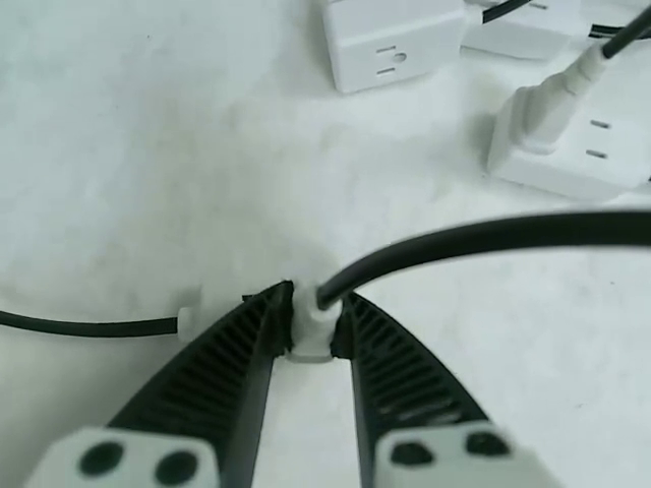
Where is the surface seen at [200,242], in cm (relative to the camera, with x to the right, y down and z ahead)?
(-4.9, -0.1, 16.8)

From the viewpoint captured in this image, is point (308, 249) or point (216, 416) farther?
point (308, 249)

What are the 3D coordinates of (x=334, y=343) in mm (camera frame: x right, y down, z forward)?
(0, 28, 130)

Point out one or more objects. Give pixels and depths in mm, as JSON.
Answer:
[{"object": "desk", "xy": [123, 153], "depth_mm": 176}, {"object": "outlet socket", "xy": [392, 41], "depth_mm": 161}, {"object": "white two-prong plug", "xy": [310, 343], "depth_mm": 130}, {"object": "white seated plug", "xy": [539, 108], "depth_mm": 150}]

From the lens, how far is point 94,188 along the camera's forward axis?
6.77 inches

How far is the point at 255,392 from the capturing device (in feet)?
0.336

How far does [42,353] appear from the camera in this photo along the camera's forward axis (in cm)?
15.7

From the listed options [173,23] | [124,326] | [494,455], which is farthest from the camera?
[173,23]

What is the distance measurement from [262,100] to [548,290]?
131 mm

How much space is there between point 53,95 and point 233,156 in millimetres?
76

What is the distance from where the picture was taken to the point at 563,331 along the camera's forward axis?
16.5cm

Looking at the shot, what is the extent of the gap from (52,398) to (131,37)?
0.465 feet

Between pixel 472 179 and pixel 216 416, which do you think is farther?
pixel 472 179

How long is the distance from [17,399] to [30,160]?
0.285 ft

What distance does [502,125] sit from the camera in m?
0.170

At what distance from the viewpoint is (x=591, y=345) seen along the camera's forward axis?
0.538ft

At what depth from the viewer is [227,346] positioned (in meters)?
0.108

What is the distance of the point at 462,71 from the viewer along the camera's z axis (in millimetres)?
190
